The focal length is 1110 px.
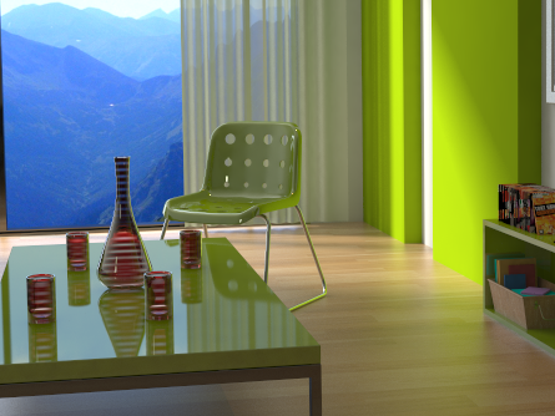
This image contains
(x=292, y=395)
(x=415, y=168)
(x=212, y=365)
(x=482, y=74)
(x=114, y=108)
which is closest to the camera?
(x=212, y=365)

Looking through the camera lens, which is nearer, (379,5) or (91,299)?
(91,299)

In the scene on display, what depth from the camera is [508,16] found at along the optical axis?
4.55 metres

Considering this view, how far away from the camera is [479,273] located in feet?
16.5

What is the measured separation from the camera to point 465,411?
3256mm

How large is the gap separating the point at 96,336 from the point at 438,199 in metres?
3.08

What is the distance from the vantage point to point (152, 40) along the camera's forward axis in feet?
41.7

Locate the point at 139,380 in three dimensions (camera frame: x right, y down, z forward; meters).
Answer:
(-0.32, 0.40, 2.59)

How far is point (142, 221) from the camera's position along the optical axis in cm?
1298

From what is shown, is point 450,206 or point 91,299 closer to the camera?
point 91,299

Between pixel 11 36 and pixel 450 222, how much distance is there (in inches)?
327

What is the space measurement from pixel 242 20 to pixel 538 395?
3.75 metres

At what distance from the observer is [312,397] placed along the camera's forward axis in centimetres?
267

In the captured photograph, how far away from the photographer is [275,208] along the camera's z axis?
4.56 metres

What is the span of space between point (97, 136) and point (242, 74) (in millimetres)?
6440

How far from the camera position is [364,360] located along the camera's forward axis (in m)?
3.81

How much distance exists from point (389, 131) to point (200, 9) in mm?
1361

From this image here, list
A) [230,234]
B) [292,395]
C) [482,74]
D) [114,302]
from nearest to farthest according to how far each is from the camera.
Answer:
[114,302]
[292,395]
[482,74]
[230,234]

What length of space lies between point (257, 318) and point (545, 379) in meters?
1.13

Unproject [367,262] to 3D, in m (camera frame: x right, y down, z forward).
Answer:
(0.45, 0.27, 5.63)

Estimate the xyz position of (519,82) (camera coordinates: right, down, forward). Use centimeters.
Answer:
(99, -51, 449)

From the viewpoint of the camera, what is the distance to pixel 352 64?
6902mm

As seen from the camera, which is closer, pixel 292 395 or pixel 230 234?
pixel 292 395
